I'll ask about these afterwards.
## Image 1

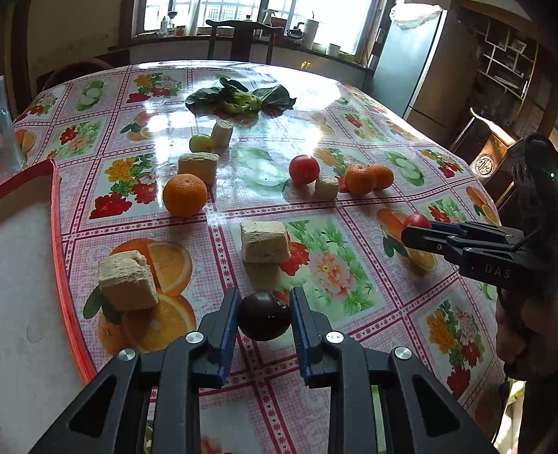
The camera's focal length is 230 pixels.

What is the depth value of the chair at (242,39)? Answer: ~102.6cm
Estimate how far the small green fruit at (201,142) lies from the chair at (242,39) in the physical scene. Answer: ~132.9cm
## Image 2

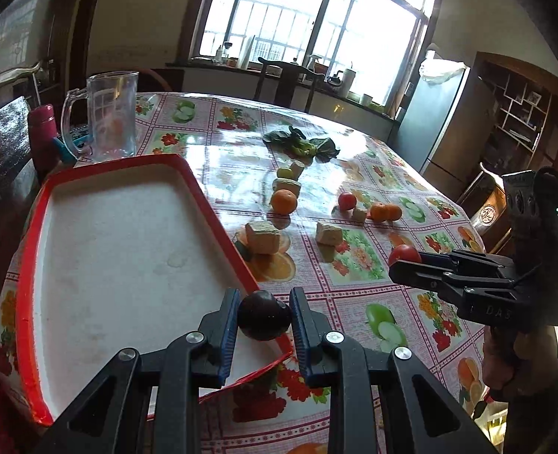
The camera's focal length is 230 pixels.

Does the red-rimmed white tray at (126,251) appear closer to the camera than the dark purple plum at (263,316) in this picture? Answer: nope
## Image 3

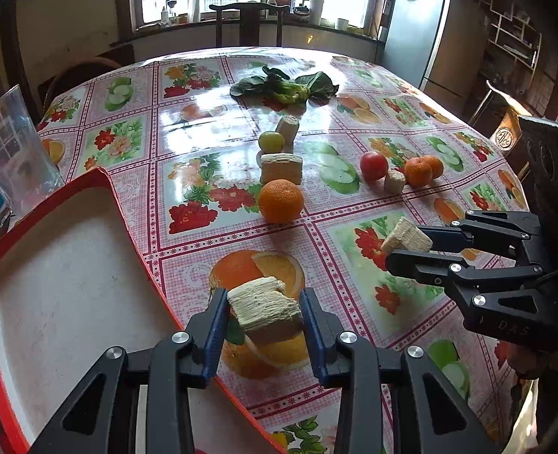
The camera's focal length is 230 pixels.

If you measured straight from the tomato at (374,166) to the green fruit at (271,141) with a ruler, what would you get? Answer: ~10.7cm
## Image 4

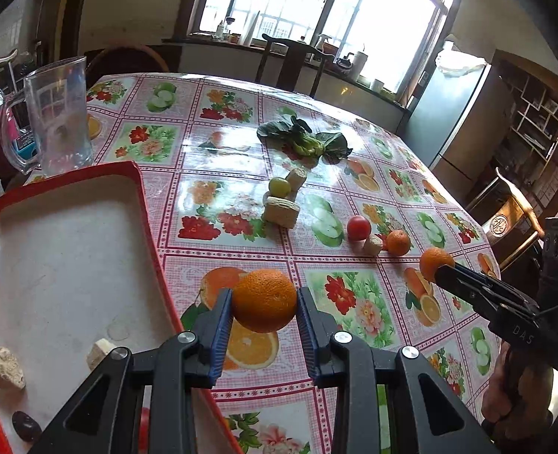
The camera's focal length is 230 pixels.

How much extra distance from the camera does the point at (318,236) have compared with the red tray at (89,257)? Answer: ~11.4cm
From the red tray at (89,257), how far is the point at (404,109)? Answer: ~206.2cm
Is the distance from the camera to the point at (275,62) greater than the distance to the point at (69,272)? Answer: yep
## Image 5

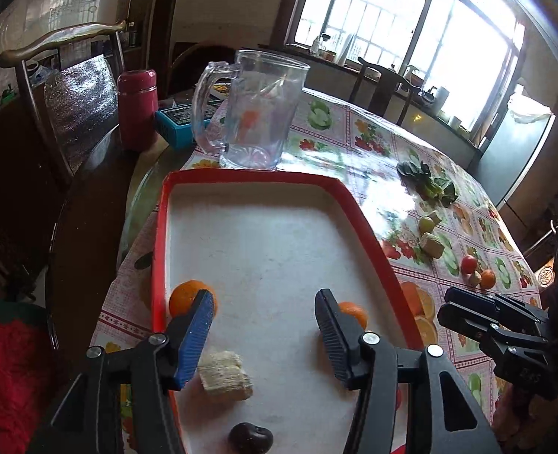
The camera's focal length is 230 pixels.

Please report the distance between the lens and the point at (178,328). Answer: ~8.0cm
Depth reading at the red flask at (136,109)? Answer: ~26.7cm
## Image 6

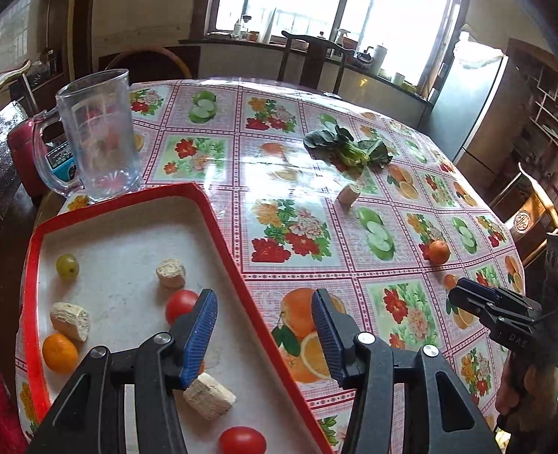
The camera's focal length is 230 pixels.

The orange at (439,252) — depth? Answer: ~26.7cm
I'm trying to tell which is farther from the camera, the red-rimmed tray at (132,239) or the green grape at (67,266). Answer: the red-rimmed tray
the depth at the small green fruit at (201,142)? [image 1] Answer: ~21.4cm
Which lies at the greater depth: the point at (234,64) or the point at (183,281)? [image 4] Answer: the point at (234,64)
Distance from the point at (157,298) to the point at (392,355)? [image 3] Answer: ~13.9cm
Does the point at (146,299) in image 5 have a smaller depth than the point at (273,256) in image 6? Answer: yep
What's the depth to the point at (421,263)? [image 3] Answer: ~11.9cm
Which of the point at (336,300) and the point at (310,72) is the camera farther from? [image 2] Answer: the point at (310,72)
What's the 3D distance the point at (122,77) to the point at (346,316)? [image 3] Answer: ~46.7cm
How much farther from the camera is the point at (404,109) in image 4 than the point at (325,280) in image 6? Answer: 127.2cm
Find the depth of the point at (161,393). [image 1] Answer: ~4.6cm
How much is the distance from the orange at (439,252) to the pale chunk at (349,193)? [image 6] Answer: ~15.8cm
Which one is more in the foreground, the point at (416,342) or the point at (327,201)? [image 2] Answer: the point at (416,342)
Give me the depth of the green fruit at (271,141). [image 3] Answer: ~21.9cm
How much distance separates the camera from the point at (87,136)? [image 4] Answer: ~19.2cm
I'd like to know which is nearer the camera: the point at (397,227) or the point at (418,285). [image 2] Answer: the point at (418,285)
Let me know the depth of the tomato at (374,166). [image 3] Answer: ~21.6cm
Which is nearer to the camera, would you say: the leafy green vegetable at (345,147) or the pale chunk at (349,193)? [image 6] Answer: the pale chunk
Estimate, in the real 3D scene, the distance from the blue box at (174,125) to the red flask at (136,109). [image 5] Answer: ~8.4cm
